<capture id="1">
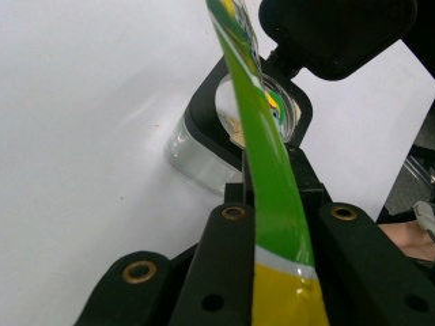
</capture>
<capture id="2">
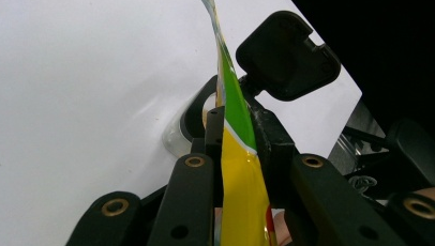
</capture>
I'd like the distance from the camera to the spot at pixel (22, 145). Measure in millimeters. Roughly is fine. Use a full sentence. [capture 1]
The distance between the camera and the spot at pixel (22, 145) comes out to 211 millimeters.
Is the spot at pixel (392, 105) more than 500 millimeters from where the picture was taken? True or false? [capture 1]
false
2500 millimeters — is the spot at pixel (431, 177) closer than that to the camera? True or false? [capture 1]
true
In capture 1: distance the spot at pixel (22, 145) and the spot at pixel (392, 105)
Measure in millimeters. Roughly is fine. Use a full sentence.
distance from the spot at pixel (22, 145) to the spot at pixel (392, 105) is roughly 388 millimeters
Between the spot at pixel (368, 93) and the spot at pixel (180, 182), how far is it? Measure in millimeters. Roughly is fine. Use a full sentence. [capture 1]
Measured in 3D, the distance from the spot at pixel (180, 182) to the spot at pixel (368, 93) is 261 millimeters.
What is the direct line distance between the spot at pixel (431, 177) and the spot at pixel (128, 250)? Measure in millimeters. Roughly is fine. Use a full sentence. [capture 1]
The 3D distance between the spot at pixel (431, 177) and the spot at pixel (128, 250) comes to 1490 millimeters.
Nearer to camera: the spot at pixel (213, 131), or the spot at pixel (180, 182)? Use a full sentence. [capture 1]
In the comparison between the spot at pixel (213, 131) and the spot at pixel (180, 182), the closer to the camera is the spot at pixel (213, 131).
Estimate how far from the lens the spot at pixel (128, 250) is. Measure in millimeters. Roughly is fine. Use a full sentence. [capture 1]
The spot at pixel (128, 250) is at a depth of 217 millimeters.
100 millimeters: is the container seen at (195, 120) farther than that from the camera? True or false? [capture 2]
true
